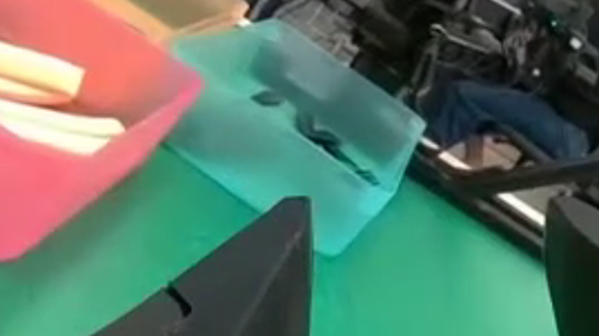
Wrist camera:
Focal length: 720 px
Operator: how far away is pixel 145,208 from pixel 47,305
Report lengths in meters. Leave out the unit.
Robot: 0.116
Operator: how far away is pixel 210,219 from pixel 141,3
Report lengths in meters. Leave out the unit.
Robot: 0.359
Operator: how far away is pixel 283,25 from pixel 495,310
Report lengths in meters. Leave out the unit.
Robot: 0.349
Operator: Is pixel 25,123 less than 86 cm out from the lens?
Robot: yes
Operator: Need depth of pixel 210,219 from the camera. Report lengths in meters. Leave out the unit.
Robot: 0.473
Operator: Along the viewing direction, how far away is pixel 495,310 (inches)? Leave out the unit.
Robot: 23.5
